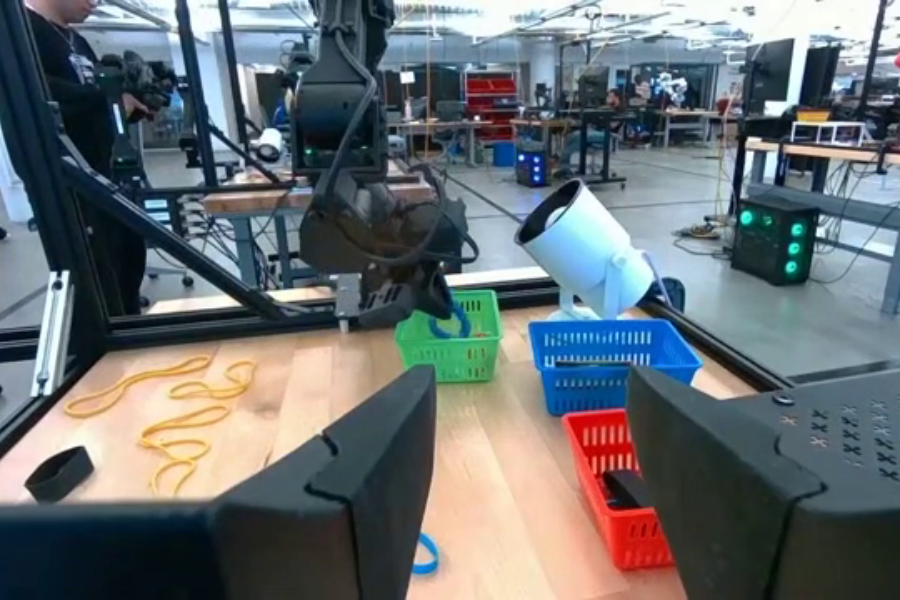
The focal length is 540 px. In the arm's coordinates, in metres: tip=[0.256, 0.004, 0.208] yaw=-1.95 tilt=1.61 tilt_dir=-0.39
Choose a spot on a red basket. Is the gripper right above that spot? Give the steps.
Red basket: pixel (599, 434)
Where the gripper would land: below the picture
Offset right in the picture ≈ 0.071 m
Offset up in the picture ≈ 0.267 m
Picture right, in the arm's axes = (cos(yaw), sin(yaw)) = (cos(-1.95), sin(-1.95)) = (-0.370, -0.929)
Picture up, in the arm's axes = (-sin(yaw), cos(yaw)) = (0.929, -0.370)
Move = offset right × picture right + offset up × picture up = 0.071 × (-0.370, -0.929) + 0.267 × (0.929, -0.370) = (0.222, -0.165) m
Goal = tip + move = (0.256, 0.004) + (0.222, -0.165) = (0.478, -0.161) m
Distance to move = √(0.222² + (-0.165)²) = 0.277 m
Lined up (within 0.02 m)? 0.277 ≥ 0.02, so no
